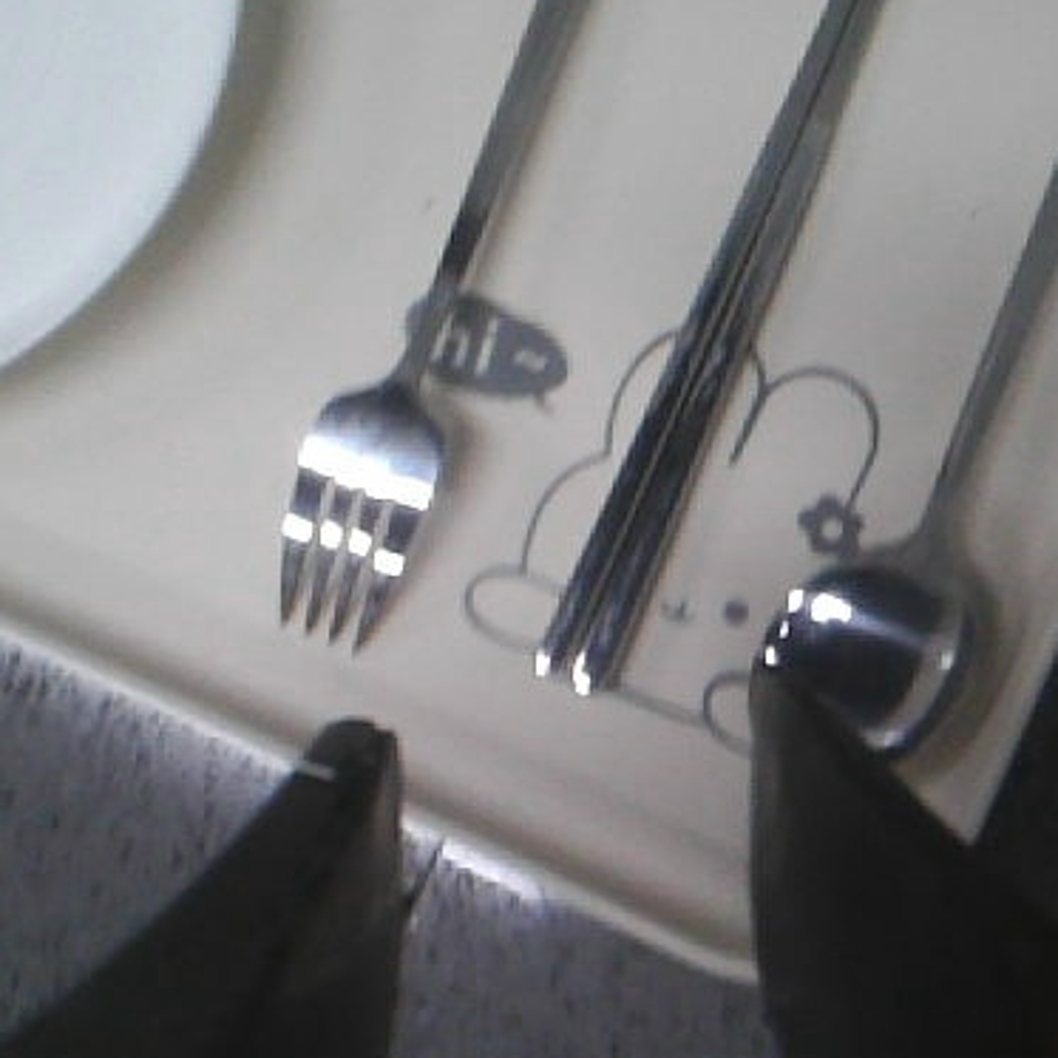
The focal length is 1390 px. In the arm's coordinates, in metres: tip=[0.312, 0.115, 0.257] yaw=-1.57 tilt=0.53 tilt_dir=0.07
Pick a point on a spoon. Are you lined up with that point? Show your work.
Spoon: pixel (880, 633)
Where the gripper would land: (624, 736)
Offset right in the image ~ 0.045 m
Offset up in the image ~ 0.017 m
Image right, in the arm's axes = (cos(yaw), sin(yaw)) = (cos(-1.57), sin(-1.57)) = (0.001, -1.000)
Image up, in the arm's axes = (-sin(yaw), cos(yaw)) = (1.000, 0.001)
Move = offset right * image right + offset up * image up = 0.045 * (0.001, -1.000) + 0.017 * (1.000, 0.001) = (0.017, -0.045) m
Target = tip + move = (0.312, 0.115) + (0.017, -0.045) = (0.329, 0.070) m
Length of the move = sqrt(0.017**2 + (-0.045)**2) = 0.048 m
Lined up (within 0.02 m)? 0.048 >= 0.02, so no
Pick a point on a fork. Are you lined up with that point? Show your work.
Fork: pixel (375, 449)
Where the gripper would land: (624, 736)
Offset right in the image ~ -0.042 m
Offset up in the image ~ 0.051 m
Image right, in the arm's axes = (cos(yaw), sin(yaw)) = (cos(-1.57), sin(-1.57)) = (0.001, -1.000)
Image up, in the arm's axes = (-sin(yaw), cos(yaw)) = (1.000, 0.001)
Move = offset right * image right + offset up * image up = -0.042 * (0.001, -1.000) + 0.051 * (1.000, 0.001) = (0.051, 0.042) m
Target = tip + move = (0.312, 0.115) + (0.051, 0.042) = (0.363, 0.157) m
Length of the move = sqrt(0.051**2 + 0.042**2) = 0.066 m
Lined up (within 0.02 m)? 0.066 >= 0.02, so no
